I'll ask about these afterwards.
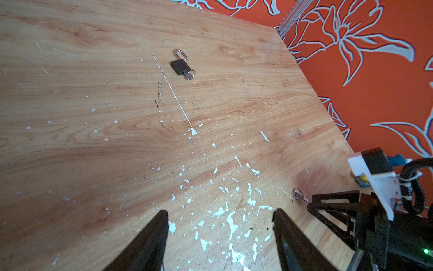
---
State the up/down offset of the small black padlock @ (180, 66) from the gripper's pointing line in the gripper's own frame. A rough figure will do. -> Up by 0.06 meters
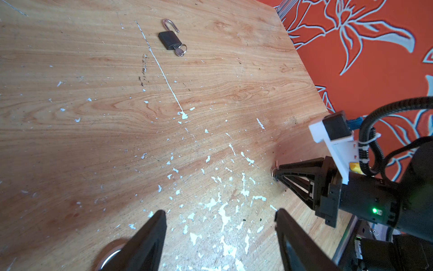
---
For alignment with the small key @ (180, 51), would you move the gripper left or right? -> Left
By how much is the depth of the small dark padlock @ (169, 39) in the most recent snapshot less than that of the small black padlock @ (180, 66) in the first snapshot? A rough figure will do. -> 0.04 meters
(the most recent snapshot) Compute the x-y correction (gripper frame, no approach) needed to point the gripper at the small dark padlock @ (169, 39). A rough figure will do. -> Left by 0.09 meters, then up by 0.10 meters
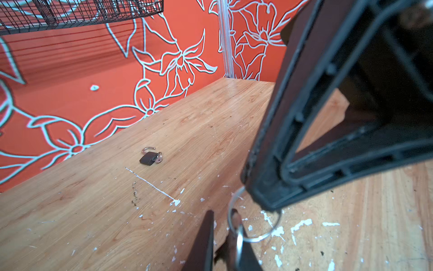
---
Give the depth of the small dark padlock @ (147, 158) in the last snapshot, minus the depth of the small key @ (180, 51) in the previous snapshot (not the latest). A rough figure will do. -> 0.06 meters
